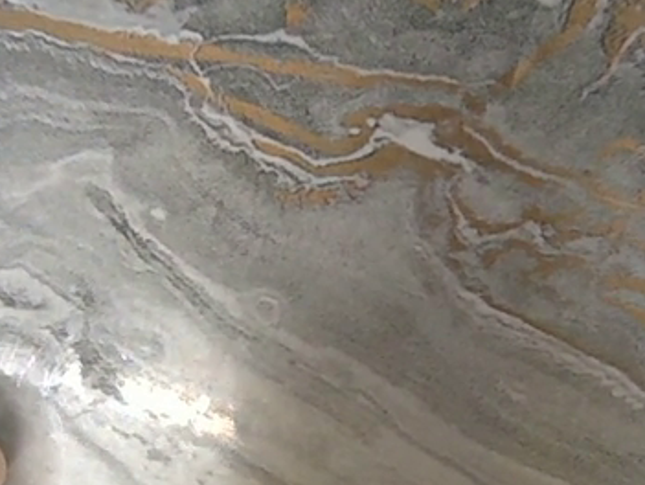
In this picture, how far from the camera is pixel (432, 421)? Close to 8.8 cm.
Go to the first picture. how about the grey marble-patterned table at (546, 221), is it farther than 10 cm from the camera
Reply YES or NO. NO
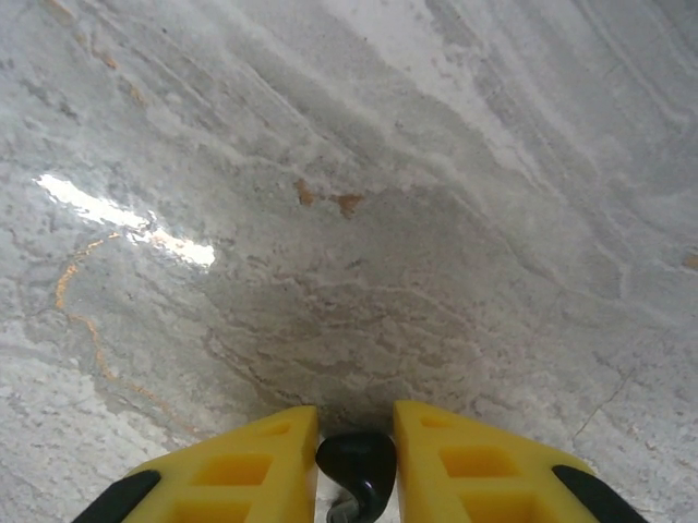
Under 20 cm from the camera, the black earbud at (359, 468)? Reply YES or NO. YES
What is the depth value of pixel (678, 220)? That's 7.8 cm.
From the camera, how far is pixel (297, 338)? Maybe 8.5 cm.
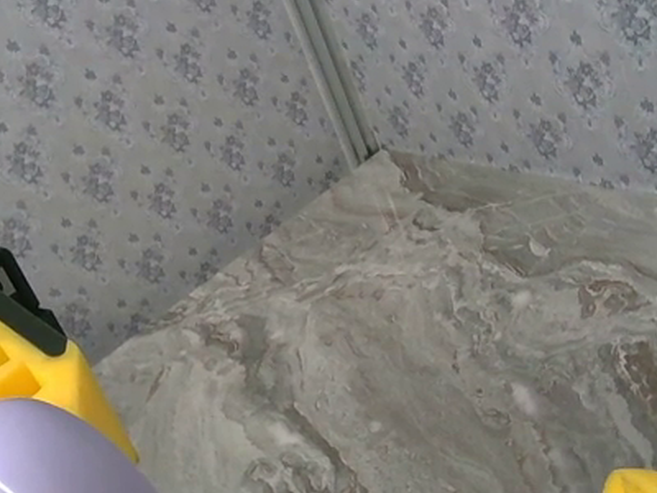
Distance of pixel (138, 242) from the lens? Depth: 80.5 cm.
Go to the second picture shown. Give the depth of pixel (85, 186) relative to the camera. 7.2 cm, roughly.
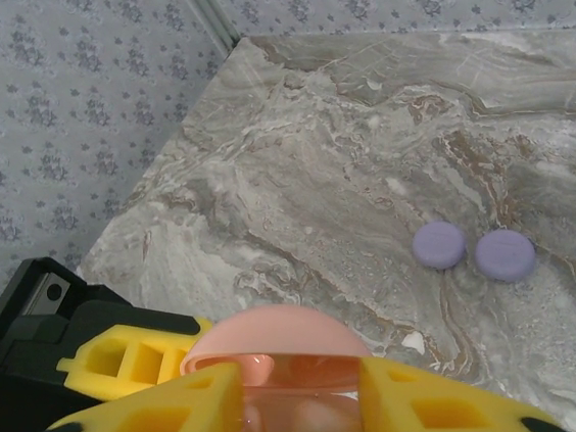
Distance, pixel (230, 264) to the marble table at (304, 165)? ~16.3 cm
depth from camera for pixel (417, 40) 57.3 cm.
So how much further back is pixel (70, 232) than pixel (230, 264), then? Just about 18.1 cm.
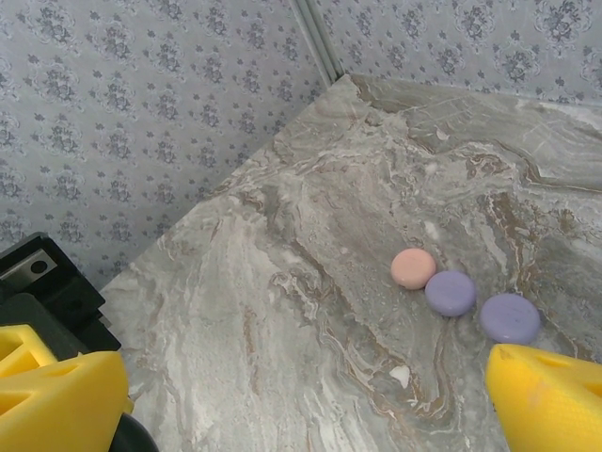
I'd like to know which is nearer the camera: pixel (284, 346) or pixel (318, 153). Pixel (284, 346) is nearer.
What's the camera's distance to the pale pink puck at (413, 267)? Approximately 40.7 cm.
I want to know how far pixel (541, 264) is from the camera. It's about 36.8 cm away.
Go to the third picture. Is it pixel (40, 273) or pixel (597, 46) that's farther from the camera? Farther: pixel (40, 273)
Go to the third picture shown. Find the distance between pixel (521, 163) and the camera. Approximately 75.5 cm.
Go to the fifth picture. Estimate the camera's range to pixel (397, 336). Close to 38.6 cm.
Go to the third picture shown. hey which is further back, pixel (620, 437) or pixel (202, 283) Pixel (202, 283) sits farther back.
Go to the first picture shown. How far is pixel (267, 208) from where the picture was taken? 8.7 cm from the camera.
